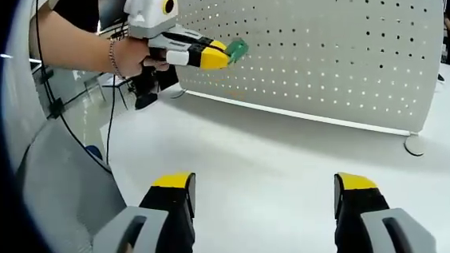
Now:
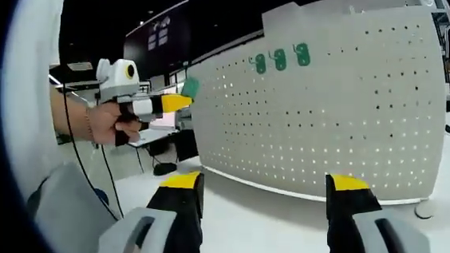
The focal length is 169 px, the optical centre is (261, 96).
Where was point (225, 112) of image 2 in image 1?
[202, 27]
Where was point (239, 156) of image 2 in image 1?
[218, 73]
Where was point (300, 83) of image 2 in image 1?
out of view
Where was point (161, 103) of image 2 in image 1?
moved
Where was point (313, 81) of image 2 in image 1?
out of view
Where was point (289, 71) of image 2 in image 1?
out of view
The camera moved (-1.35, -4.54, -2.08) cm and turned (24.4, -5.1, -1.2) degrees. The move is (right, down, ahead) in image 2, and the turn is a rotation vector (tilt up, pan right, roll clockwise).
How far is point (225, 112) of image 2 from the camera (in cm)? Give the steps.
Same point in image 1: (202, 27)
Lens distortion: too large to triangulate
Depth by eye: about 46.4 cm
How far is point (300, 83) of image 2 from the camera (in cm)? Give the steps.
Same point in image 1: out of view, so can't triangulate
Depth by eye: about 32.5 cm
